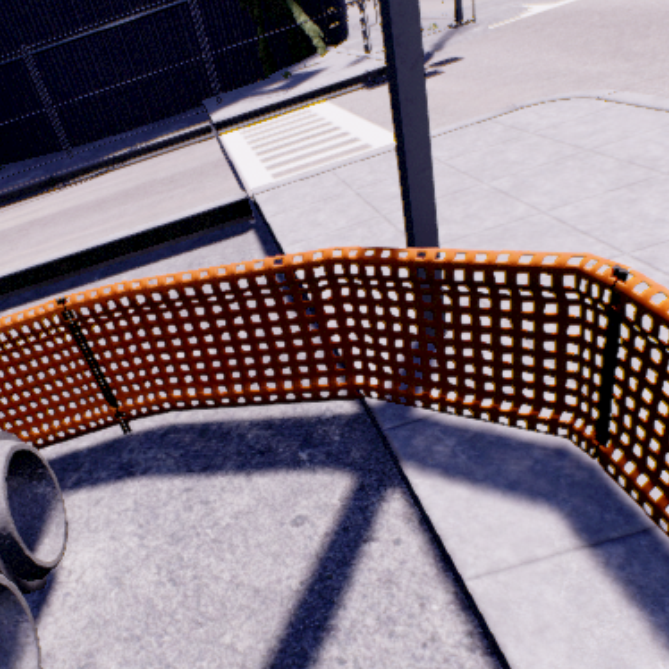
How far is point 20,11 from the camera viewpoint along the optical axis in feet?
58.7

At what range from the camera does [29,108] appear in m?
19.3

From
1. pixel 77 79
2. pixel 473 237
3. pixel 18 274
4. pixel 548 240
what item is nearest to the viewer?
pixel 548 240

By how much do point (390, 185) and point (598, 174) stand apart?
243 cm

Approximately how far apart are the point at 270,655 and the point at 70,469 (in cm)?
249

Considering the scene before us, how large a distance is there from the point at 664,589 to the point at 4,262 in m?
11.2

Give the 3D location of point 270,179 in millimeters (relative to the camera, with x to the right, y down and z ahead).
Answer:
(-1239, -2751, 10793)

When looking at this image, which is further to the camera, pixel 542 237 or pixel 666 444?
pixel 542 237

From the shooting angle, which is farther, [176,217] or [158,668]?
[176,217]

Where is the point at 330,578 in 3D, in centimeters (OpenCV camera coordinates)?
(-3, 137, 308)

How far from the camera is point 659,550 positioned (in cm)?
282

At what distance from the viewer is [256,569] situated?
3195 millimetres

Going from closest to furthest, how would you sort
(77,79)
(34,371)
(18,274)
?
(34,371)
(18,274)
(77,79)

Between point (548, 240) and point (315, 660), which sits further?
point (548, 240)

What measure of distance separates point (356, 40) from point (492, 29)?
7.60m

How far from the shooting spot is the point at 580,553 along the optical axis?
9.36ft

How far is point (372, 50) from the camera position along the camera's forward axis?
20.8 metres

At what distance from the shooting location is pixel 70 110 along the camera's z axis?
19.3 m

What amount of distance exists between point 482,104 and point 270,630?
11.0 m

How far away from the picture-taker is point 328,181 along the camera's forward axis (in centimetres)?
895

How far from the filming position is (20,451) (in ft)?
11.4

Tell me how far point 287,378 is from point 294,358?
0.19 metres

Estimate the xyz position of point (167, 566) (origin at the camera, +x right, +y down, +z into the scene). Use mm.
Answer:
(-1045, 1448, 3310)
